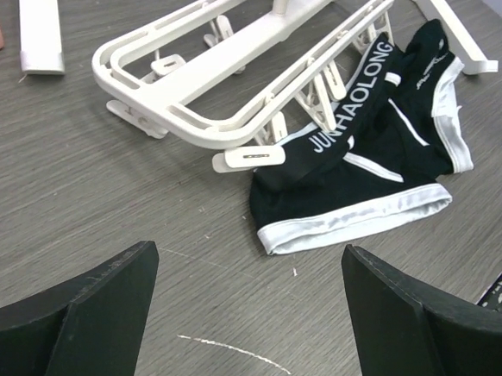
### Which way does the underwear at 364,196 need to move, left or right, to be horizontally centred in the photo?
left

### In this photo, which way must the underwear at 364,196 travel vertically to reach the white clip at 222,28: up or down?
up

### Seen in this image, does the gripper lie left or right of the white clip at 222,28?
right

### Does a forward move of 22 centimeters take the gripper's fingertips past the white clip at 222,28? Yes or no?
no

